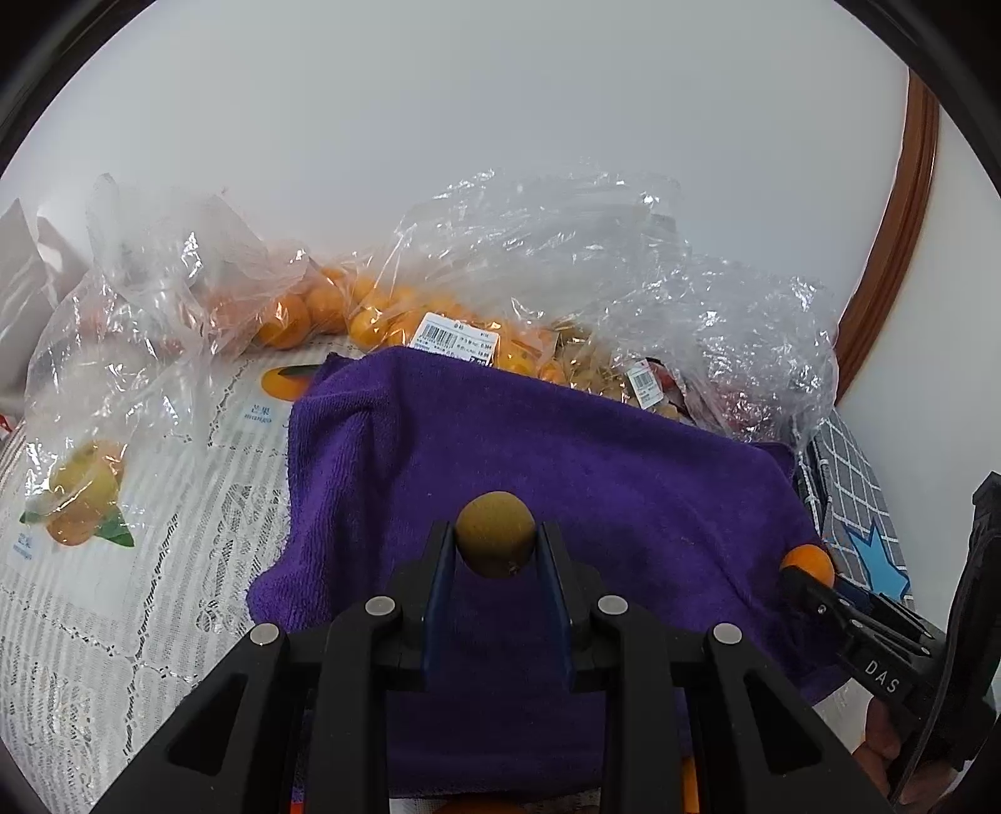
Within the frame, could more equal-width items be lined up side by side to the right of the purple towel at pixel 686,518 than to its left? Return JSON.
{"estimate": "no"}
Turning the camera which way, right or left, would succeed in moving the purple towel at pixel 686,518 toward the centre of the frame? Return JSON.
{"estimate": "right"}
